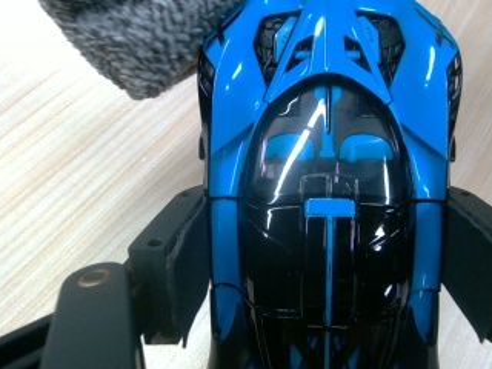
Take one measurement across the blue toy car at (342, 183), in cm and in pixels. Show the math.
True size: about 5.7 cm
Edges: (205, 183), (448, 183)
Apparent size = 448 - 205 = 243 px
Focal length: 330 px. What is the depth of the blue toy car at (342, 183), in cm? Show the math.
Depth = focal length * true size / apparent size = 330 * 5.7 / 243 = 7.7 cm
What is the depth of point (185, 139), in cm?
19.1
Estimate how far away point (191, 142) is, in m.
0.190
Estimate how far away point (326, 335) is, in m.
0.072
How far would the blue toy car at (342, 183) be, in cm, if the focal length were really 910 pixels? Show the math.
Depth = focal length * true size / apparent size = 910 * 5.7 / 243 = 21.3 cm
